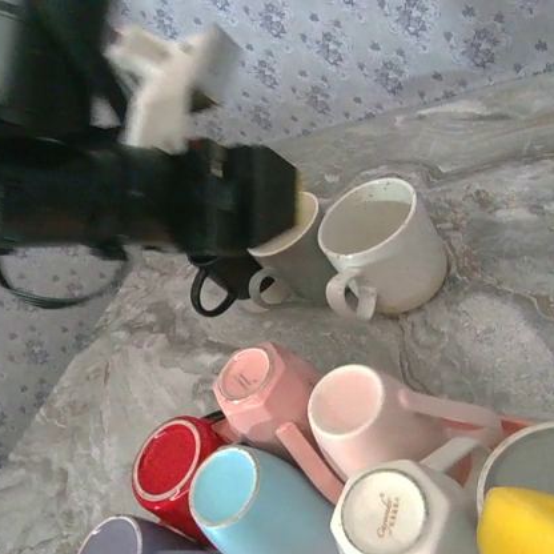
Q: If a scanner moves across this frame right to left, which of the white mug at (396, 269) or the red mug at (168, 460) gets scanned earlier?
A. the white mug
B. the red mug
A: A.
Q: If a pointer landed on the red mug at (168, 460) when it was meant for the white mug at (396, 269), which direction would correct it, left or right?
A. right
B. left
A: A.
